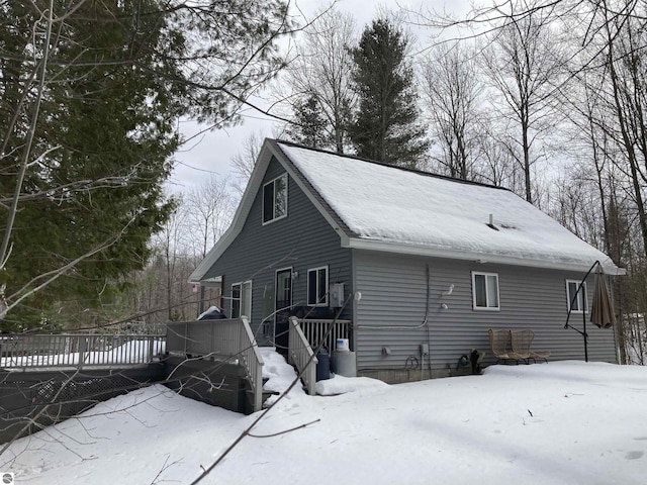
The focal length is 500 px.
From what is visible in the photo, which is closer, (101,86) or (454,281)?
(101,86)

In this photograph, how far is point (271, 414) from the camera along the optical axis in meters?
7.73

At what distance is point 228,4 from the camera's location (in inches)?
163

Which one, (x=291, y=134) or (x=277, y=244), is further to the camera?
(x=291, y=134)

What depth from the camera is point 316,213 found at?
39.4 feet

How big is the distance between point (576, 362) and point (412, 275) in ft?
17.8

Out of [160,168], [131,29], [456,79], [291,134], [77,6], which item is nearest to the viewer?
[77,6]

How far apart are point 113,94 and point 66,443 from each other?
22.8 ft

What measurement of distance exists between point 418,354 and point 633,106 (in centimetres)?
1059

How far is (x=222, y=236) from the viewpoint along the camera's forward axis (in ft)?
52.7

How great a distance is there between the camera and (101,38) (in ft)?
15.7

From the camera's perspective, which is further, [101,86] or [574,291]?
[574,291]

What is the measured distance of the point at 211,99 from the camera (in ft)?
16.1

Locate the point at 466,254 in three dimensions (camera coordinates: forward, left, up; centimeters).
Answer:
(1169, -333, -27)

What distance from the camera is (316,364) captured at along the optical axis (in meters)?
9.37

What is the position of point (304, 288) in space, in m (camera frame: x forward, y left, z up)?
(12.25, 0.46, -1.12)

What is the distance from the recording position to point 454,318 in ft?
39.1

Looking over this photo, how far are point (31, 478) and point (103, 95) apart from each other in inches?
233

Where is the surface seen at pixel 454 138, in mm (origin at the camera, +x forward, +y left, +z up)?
(28969, -7564, 5987)

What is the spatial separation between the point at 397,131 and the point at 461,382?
59.8 ft

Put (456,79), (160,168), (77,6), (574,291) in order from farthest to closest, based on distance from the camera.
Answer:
(456,79) → (574,291) → (160,168) → (77,6)

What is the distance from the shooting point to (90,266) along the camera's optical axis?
6305mm

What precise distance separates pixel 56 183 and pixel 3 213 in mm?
696
